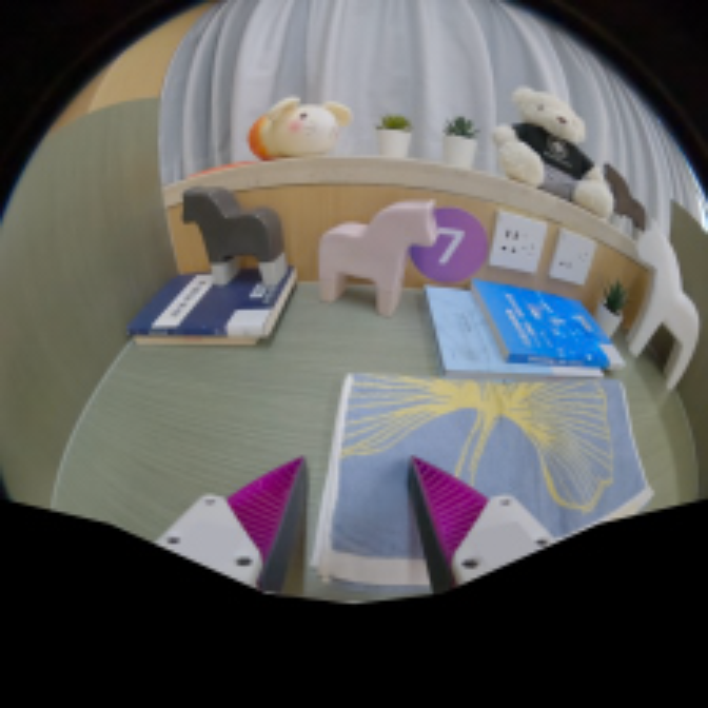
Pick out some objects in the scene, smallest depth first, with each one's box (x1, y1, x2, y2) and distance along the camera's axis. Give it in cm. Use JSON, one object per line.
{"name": "blue cloth", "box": [332, 373, 651, 559], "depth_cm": 18.7}
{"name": "light blue book", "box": [424, 284, 604, 379], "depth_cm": 28.9}
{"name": "white teddy bear", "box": [250, 98, 351, 161], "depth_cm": 29.5}
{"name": "dark gray toy horse", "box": [183, 186, 288, 284], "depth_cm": 30.0}
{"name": "pink toy horse", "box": [319, 199, 436, 316], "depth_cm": 30.2}
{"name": "blue book", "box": [471, 278, 623, 370], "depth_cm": 30.5}
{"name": "white power outlet", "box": [550, 228, 597, 284], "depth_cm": 31.5}
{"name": "blue book", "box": [126, 269, 297, 345], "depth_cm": 32.1}
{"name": "small potted plant", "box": [442, 117, 477, 168], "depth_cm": 32.3}
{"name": "white power outlet", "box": [490, 212, 547, 272], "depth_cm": 32.4}
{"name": "small potted plant", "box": [376, 114, 411, 158], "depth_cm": 35.3}

